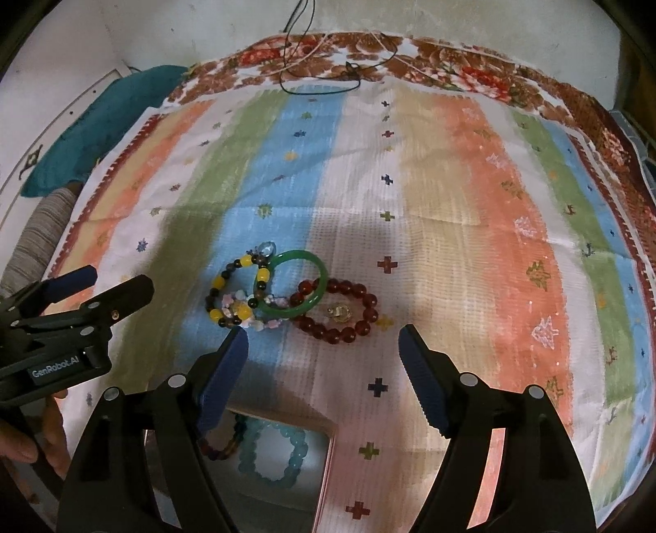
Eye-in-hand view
- Determine whether point (130, 216) is positioned at a distance of less than 9 inches from the camera. (yes/no)
= No.
- Need to know the nearer one: point (297, 420) or point (251, 281).
= point (297, 420)
- I want to know how far point (501, 422) is from the camera. [inches] Just the number.
= 2.3
